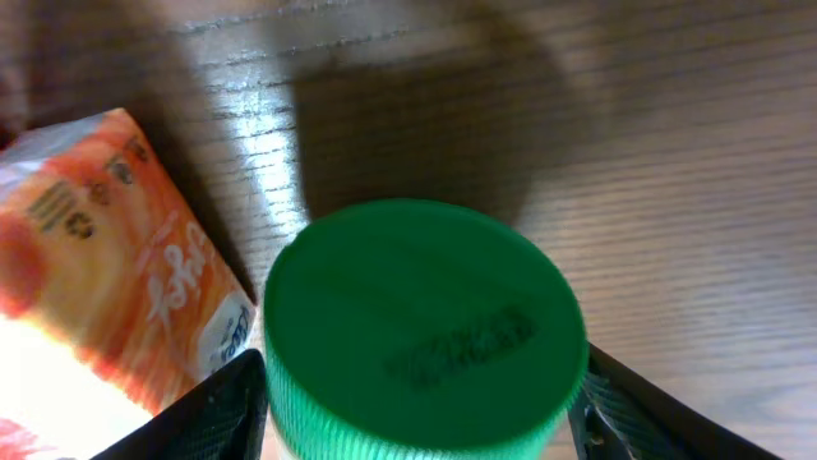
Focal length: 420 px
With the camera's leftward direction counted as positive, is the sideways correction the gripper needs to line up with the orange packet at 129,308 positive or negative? positive
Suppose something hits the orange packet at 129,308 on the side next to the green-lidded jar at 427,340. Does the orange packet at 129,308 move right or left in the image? left
